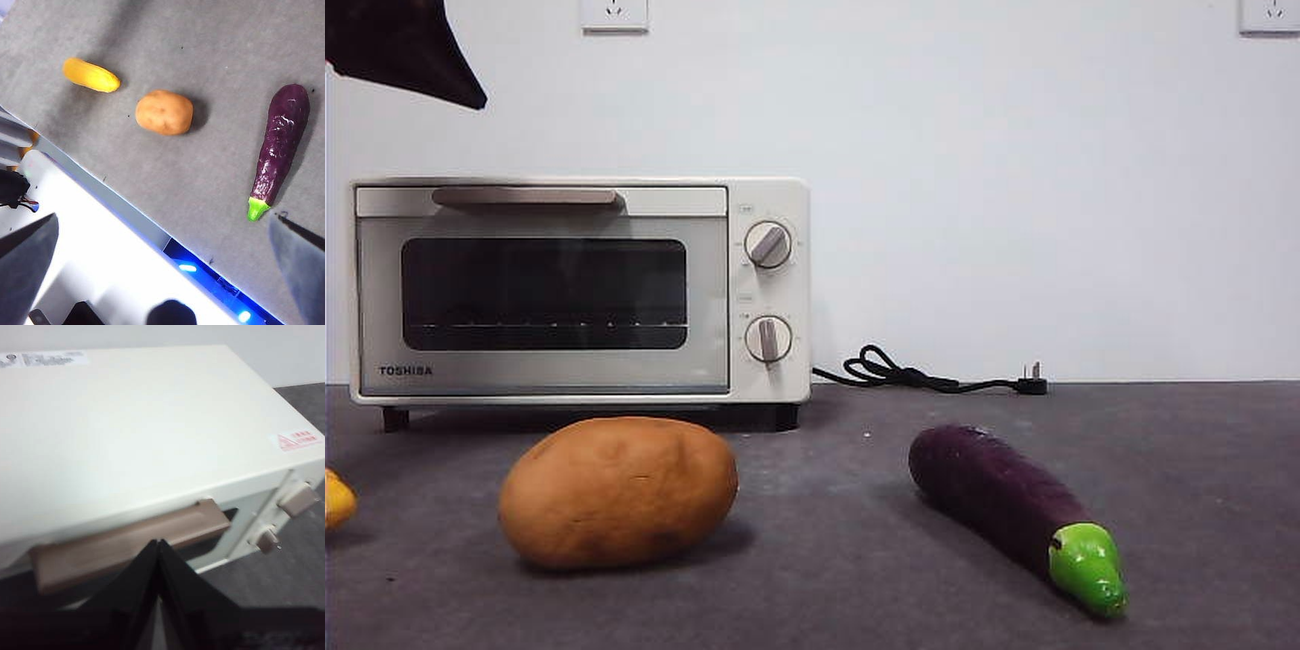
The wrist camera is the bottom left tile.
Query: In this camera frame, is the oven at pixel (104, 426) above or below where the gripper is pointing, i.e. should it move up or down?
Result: Move up in the image.
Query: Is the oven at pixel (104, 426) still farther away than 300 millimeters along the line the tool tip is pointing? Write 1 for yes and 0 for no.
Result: 0
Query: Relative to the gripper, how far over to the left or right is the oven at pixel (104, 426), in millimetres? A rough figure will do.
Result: It comes to 43 millimeters left.
